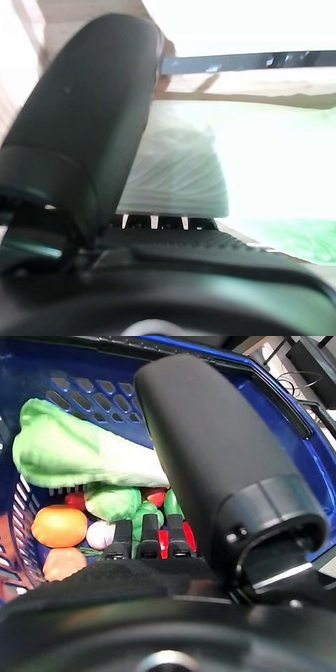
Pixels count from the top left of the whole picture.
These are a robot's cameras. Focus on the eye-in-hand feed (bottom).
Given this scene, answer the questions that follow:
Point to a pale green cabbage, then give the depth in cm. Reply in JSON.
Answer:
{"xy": [75, 455], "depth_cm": 26.5}

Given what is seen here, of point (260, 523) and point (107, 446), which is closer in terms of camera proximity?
point (260, 523)

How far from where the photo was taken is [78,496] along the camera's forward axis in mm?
421

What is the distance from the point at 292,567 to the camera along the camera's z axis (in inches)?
2.08

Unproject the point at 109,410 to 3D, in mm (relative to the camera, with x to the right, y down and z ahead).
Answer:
(-87, -139, 318)

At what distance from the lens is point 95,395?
11.43 inches

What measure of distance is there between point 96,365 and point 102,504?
0.691ft

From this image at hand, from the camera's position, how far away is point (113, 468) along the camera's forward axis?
0.306 m

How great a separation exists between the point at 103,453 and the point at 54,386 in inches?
3.72

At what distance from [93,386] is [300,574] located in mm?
313

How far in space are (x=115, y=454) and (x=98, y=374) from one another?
9.9 centimetres

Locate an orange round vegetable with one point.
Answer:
(59, 526)

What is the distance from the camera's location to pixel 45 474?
26.4 cm

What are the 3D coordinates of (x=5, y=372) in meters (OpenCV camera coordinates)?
(-0.162, -0.131, 0.212)

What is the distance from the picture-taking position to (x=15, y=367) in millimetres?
219

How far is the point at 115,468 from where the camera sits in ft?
1.016

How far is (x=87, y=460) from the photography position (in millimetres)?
277

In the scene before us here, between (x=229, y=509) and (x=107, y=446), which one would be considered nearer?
(x=229, y=509)

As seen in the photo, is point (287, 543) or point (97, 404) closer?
point (287, 543)
